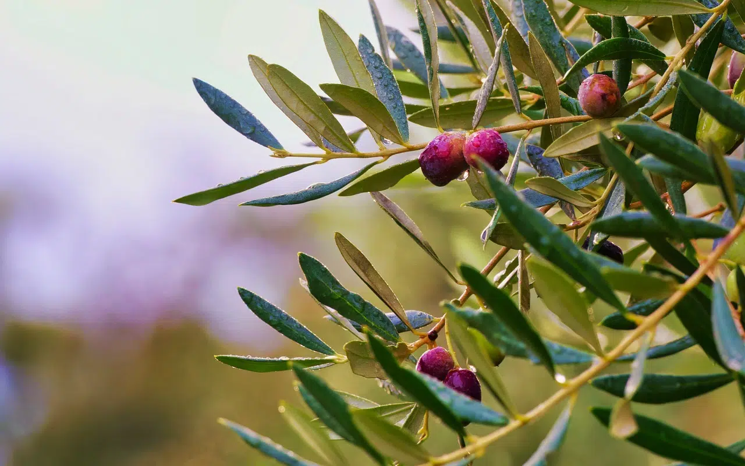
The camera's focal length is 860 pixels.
the purple olive at [444, 158] rearward offset from the olive leaf at [549, 240] (cm):
8
farther item, the spot at pixel [698, 320] vs the spot at pixel [599, 2]:
spot at pixel [599, 2]
camera range to the spot at pixel [466, 155] (cm):
29
viewer distance to the spot at pixel [691, 385] (cm):
23
d(the purple olive at [444, 158], the olive leaf at [549, 240]) (cm):
9
the spot at pixel [466, 155]–the spot at pixel [599, 2] distance (cm):
7
